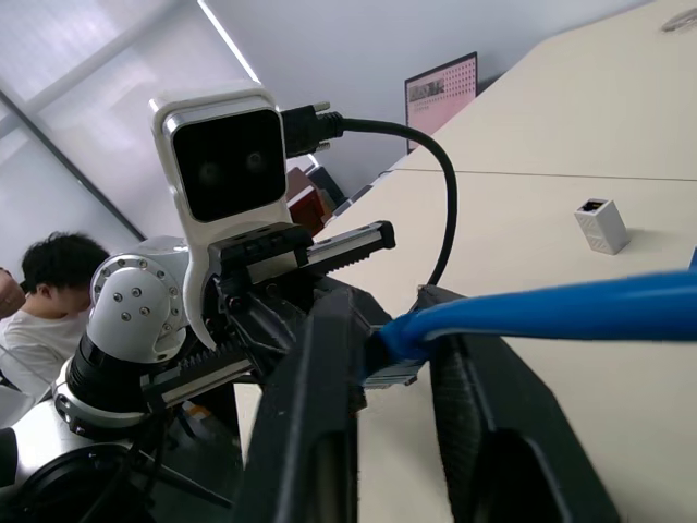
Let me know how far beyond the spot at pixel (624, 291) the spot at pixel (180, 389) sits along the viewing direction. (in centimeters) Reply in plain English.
It's 11.3 cm farther away.
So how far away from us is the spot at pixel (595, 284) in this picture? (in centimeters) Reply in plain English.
Roughly 4.9 cm.
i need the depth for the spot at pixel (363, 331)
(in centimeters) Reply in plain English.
I'd say 8.5 cm.
